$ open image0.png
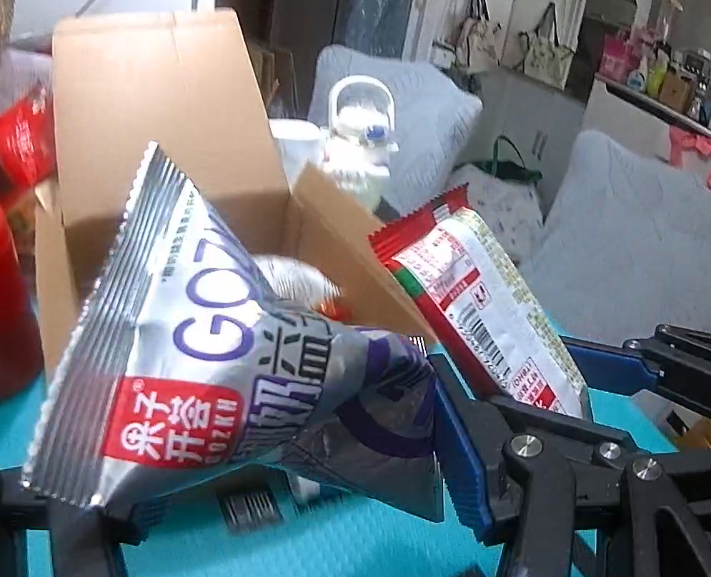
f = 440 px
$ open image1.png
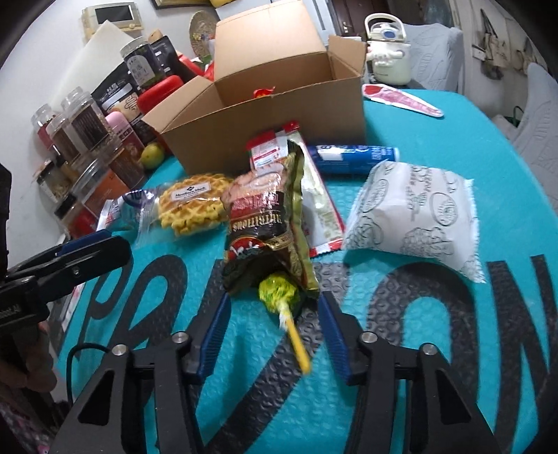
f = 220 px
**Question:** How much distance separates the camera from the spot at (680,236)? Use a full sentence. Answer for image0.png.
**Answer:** The depth of the spot at (680,236) is 59.3 centimetres.

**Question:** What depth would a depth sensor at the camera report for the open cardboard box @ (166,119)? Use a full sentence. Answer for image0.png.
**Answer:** Along the camera's viewing axis, the open cardboard box @ (166,119) is 38.4 centimetres out.

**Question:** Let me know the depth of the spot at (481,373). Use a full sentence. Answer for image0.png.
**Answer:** The distance between the lens and the spot at (481,373) is 13.5 centimetres.

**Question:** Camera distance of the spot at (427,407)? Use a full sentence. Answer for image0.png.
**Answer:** From where the picture was taken, the spot at (427,407) is about 10.1 centimetres away.

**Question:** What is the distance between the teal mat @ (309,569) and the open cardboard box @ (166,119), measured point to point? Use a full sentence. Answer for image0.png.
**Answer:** In the real scene, the teal mat @ (309,569) and the open cardboard box @ (166,119) are separated by 41.2 centimetres, point to point.

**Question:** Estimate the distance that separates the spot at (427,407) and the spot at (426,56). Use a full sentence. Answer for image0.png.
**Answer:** The Euclidean distance from the spot at (427,407) to the spot at (426,56) measures 212.4 centimetres.

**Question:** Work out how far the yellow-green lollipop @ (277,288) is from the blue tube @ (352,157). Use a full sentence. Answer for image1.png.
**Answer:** The 3D distance between the yellow-green lollipop @ (277,288) and the blue tube @ (352,157) comes to 13.3 centimetres.

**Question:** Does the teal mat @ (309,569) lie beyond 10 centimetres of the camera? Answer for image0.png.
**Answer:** Yes.

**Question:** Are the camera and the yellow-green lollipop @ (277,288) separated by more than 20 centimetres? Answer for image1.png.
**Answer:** No.

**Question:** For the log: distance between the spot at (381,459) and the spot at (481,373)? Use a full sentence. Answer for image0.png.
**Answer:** The straight-line distance between the spot at (381,459) and the spot at (481,373) is 5.0 centimetres.

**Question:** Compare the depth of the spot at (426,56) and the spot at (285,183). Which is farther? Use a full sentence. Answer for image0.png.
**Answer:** Comparing how far the spot at (426,56) and the spot at (285,183) are from the camera, the farther is the spot at (426,56).

